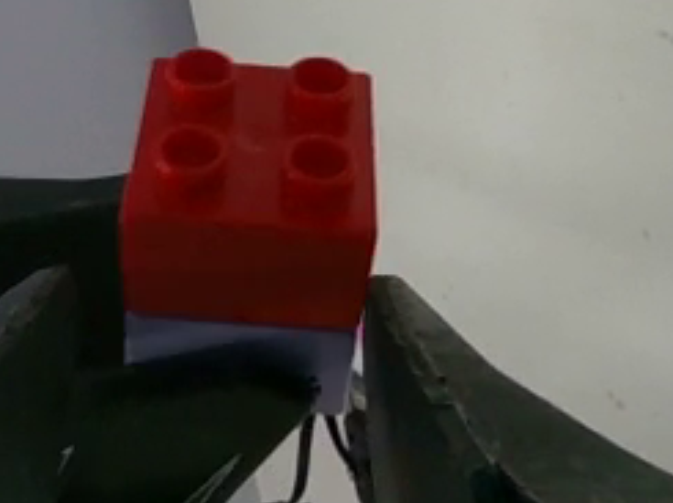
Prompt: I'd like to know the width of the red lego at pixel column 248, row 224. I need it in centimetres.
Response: Around 3.1 cm, I'd say.

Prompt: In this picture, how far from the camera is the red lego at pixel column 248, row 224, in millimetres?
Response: 129 mm from the camera.

